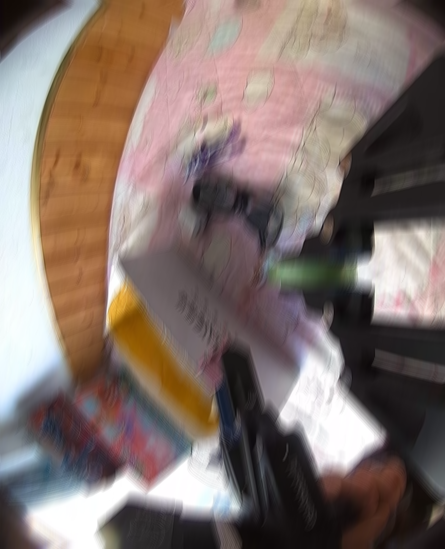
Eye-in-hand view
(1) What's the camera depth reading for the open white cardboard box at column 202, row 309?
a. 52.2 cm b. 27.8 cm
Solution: b. 27.8 cm
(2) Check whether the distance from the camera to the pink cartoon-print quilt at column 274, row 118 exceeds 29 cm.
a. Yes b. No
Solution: b. No
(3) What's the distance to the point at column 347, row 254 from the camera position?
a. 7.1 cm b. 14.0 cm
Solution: a. 7.1 cm
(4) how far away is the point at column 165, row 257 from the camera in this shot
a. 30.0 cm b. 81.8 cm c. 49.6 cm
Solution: a. 30.0 cm
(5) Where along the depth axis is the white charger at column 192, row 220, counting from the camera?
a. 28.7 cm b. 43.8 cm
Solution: a. 28.7 cm
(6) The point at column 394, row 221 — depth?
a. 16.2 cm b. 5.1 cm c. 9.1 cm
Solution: b. 5.1 cm
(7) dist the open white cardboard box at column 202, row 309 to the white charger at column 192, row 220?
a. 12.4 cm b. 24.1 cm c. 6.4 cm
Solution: a. 12.4 cm
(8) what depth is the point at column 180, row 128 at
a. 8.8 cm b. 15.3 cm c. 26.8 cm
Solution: c. 26.8 cm
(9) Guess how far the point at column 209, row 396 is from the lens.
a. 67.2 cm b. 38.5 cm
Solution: b. 38.5 cm
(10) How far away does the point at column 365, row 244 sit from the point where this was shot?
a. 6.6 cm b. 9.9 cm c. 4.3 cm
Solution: a. 6.6 cm
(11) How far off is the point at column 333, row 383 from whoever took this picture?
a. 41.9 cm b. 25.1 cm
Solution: b. 25.1 cm
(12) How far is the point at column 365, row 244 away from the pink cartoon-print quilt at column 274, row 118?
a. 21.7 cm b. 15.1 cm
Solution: a. 21.7 cm
